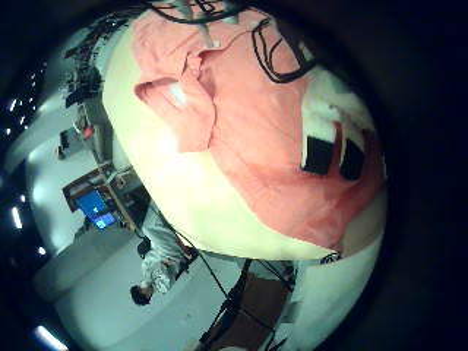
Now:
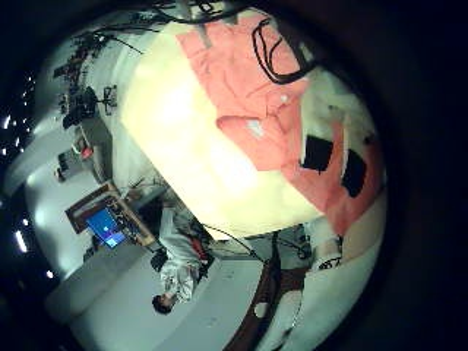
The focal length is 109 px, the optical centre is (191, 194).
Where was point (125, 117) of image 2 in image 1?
[104, 98]
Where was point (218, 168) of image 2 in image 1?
[177, 161]
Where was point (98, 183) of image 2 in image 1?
[97, 163]
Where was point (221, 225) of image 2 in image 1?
[188, 236]
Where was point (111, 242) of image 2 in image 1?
[101, 223]
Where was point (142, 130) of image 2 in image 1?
[114, 112]
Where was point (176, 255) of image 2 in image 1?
[158, 246]
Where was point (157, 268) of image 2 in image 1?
[142, 255]
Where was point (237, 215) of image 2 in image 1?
[203, 227]
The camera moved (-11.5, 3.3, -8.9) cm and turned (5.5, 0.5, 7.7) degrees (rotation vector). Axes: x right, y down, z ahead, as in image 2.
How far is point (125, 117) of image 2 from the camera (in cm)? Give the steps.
Same point in image 1: (104, 98)
Lens distortion: too large to triangulate
Estimated depth ≈ 40.8 cm
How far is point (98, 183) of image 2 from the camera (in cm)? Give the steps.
Same point in image 1: (97, 163)
Lens distortion: too large to triangulate
Estimated depth ≈ 325.8 cm
